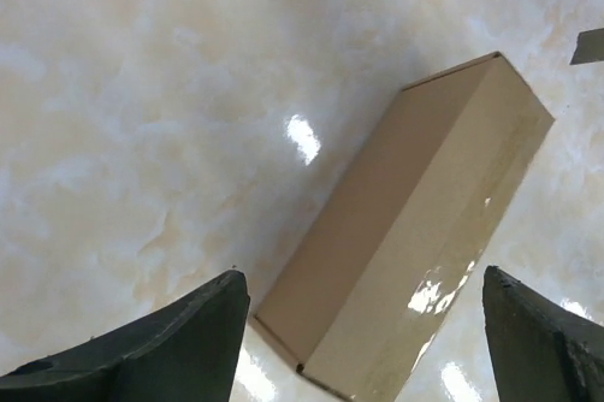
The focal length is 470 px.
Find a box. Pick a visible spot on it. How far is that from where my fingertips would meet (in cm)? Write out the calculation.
Where the fingertips would meet: pixel (362, 281), depth ≈ 14.9 cm
Box: pixel (360, 301), depth ≈ 20.5 cm
Forward = object depth − fingertip depth = 20.5 − 14.9 = 5.6 cm
Right of the fingertips ≈ -0.1 cm
Down from the fingertips ≈ 1.6 cm
Distance = √(forward² + right² + down²) = √(5.6² + (-0.1)² + 1.6²) = 5.8 cm
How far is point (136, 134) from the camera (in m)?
0.248
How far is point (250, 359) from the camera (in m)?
0.281
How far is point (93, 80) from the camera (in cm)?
23.8
